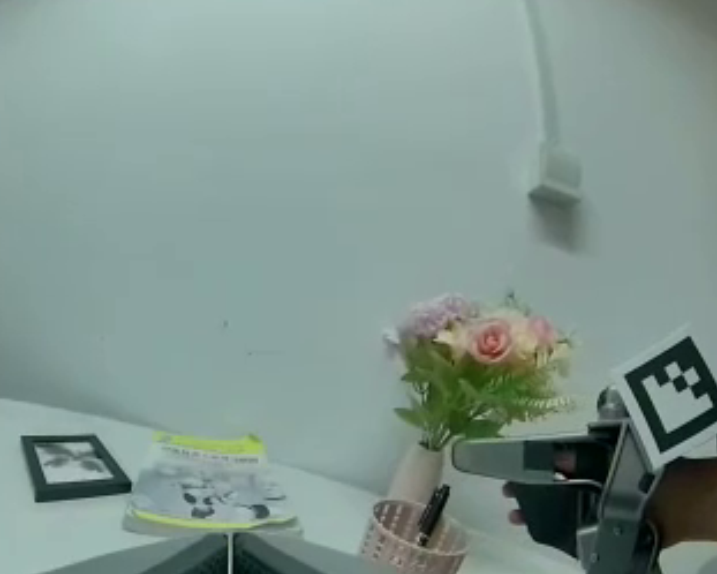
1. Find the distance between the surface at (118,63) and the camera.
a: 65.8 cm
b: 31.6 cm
a
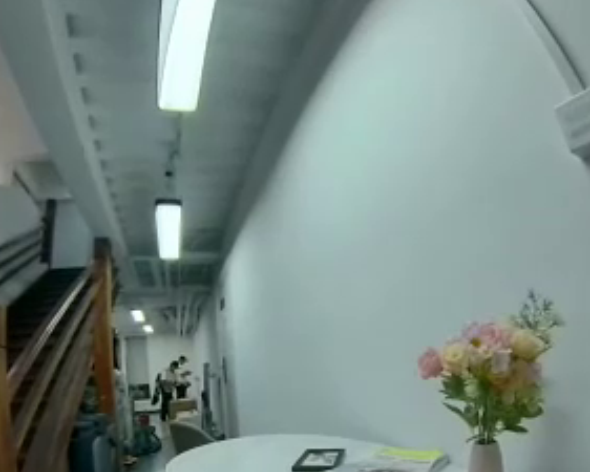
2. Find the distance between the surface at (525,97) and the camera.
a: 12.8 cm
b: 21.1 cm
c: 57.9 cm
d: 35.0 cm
c
